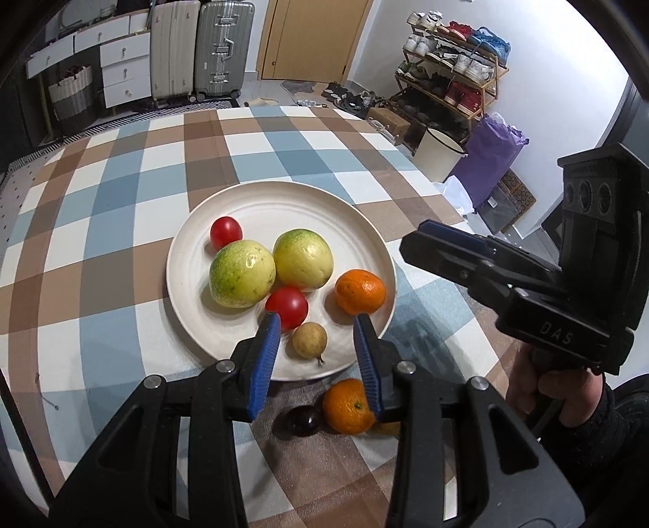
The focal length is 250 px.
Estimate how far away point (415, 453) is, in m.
0.044
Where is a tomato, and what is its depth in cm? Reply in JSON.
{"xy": [287, 301], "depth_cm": 17.2}
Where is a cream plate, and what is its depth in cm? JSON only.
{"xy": [267, 209], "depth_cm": 25.1}
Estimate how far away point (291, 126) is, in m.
0.398
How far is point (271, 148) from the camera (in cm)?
34.1
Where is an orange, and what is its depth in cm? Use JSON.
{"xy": [345, 407], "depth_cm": 13.6}
